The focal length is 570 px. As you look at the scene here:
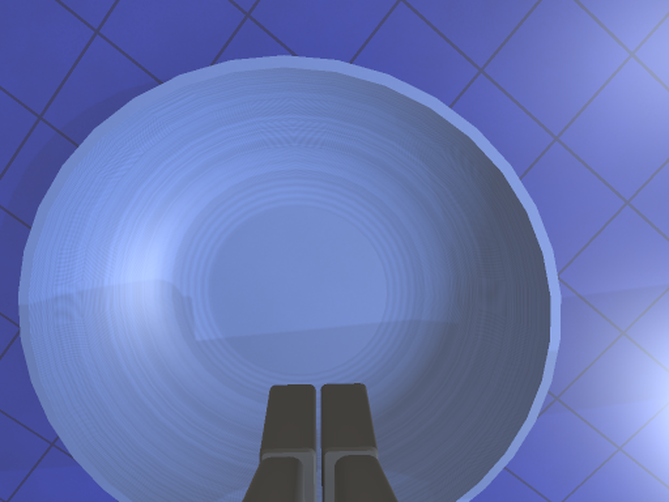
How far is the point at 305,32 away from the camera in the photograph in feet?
0.628

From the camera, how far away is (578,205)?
0.207 m

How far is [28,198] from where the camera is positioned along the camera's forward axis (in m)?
0.206

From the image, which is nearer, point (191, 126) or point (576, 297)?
point (191, 126)

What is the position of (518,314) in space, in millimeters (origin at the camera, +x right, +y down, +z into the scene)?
(59, 20, 184)

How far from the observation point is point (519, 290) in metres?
0.182

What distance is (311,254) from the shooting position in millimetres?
207

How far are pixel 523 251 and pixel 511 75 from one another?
0.064 meters

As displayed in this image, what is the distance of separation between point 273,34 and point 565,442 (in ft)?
0.632

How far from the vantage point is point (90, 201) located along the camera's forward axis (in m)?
0.174

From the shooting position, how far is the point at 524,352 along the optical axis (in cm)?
18.3

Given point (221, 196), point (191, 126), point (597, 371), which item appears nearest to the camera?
point (191, 126)

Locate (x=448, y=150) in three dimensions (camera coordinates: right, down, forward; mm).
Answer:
(34, -30, 171)

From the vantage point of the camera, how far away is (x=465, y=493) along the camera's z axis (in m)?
0.186

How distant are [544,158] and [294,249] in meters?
0.094

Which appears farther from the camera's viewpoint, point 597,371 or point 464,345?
point 597,371

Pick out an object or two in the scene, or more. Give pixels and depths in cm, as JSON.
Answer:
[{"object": "bowl", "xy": [286, 281], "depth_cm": 21.0}]

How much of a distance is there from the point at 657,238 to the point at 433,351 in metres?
0.092
